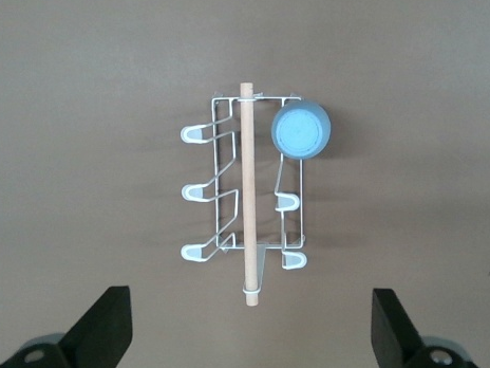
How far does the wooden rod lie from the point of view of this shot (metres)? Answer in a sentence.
Relative to the camera, the wooden rod sits at a depth of 0.45 m.
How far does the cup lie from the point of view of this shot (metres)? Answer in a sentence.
Relative to the camera, the cup sits at a depth of 0.45 m.
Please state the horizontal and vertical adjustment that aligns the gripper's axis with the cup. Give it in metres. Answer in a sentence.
Lining the jaws up with the cup requires a translation of 0.04 m to the right and 0.07 m up.
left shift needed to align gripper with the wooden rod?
Yes
